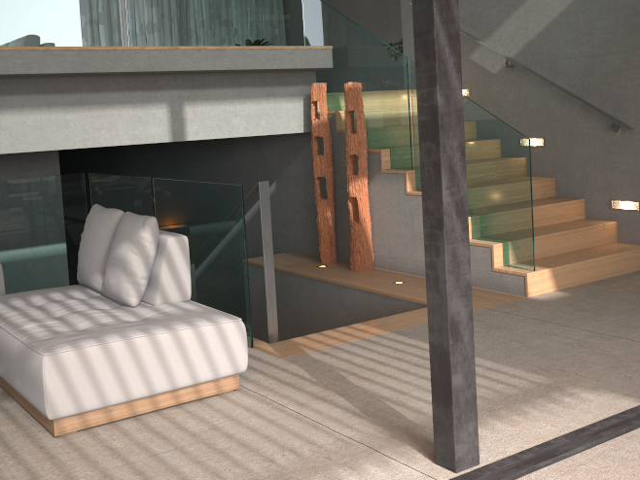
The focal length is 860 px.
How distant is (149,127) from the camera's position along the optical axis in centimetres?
708

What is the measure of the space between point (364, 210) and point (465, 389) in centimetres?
415

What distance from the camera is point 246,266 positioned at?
5.14m

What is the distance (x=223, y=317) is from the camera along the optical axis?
4379mm

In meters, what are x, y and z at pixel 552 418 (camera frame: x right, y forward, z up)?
(1.01, 3.76, -0.77)

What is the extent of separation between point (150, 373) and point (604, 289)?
3.50 metres

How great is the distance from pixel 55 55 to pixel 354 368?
3390 millimetres

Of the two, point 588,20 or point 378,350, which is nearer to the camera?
point 378,350

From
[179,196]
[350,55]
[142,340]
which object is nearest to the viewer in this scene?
[142,340]

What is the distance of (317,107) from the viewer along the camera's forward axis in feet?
26.1

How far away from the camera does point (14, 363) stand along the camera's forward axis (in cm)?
424

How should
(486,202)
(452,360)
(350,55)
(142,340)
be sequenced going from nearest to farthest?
1. (452,360)
2. (142,340)
3. (486,202)
4. (350,55)

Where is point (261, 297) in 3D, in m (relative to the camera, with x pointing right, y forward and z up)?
(-0.55, 8.20, -0.54)

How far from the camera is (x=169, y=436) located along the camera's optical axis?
387cm

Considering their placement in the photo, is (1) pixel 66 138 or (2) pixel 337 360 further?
(1) pixel 66 138

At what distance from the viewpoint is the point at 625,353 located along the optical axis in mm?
4609

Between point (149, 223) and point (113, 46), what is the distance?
262cm

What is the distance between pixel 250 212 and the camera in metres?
9.32

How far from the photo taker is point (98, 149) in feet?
43.1

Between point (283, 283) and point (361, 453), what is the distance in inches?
170

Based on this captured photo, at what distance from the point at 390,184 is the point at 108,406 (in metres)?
3.71

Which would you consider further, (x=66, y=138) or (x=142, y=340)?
(x=66, y=138)

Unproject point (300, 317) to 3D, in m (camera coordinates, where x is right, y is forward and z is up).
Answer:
(-0.17, 7.64, -0.67)
